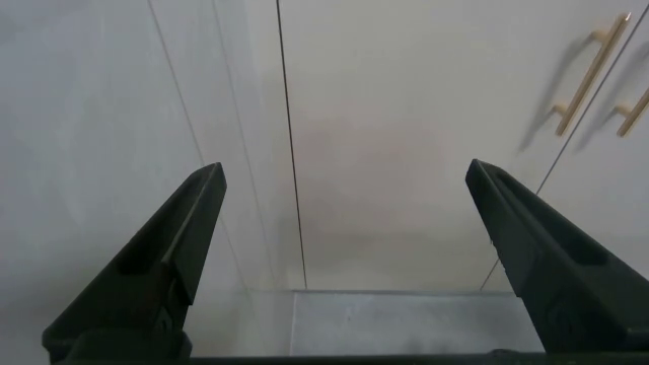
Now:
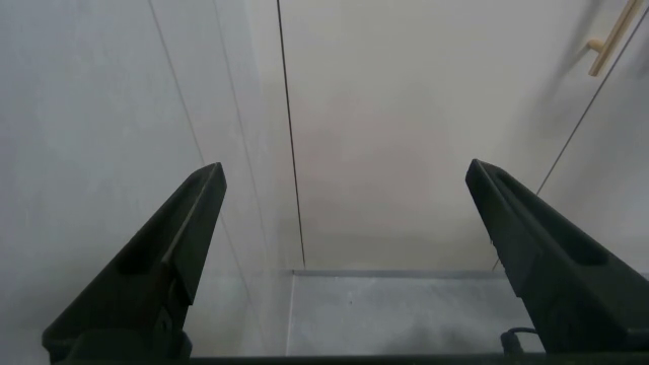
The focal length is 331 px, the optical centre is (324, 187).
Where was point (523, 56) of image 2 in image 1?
[503, 112]
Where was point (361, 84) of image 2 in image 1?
[357, 134]
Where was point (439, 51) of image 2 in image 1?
[427, 108]
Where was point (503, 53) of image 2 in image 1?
[484, 109]
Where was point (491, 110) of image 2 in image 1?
[475, 155]
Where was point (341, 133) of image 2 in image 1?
[339, 173]
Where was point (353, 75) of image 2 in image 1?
[350, 127]
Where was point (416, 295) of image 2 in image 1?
[410, 312]
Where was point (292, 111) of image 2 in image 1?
[295, 155]
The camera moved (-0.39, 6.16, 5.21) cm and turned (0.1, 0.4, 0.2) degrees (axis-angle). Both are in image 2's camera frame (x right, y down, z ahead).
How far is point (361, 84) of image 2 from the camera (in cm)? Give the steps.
Same point in image 1: (357, 134)
Lens distortion: small
Corrected for the turn = (357, 134) rotated by (-0.1, -0.4, -0.2) degrees = (354, 135)
Disparity in y = 135 - 84 = 51 px
Pixels from centre = 135 - 187 = -52 px
Depth = (focal length * move down - pixels from centre * move ahead) / disparity = (331 * 6.16 - (-52) * 5.21) / 51 = (2038.96 - (-270.92)) / 51 = 2309.88 / 51 = 45.3 cm
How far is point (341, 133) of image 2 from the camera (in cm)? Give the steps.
Same point in image 1: (339, 173)
Lens distortion: small
Corrected for the turn = (339, 173) rotated by (-0.1, -0.4, -0.2) degrees = (337, 174)
Disparity in y = 174 - 133 = 41 px
Pixels from centre = 174 - 187 = -13 px
Depth = (focal length * move down - pixels from centre * move ahead) / disparity = (331 * 6.16 - (-13) * 5.21) / 41 = (2038.96 - (-67.73)) / 41 = 2106.69 / 41 = 51.4 cm
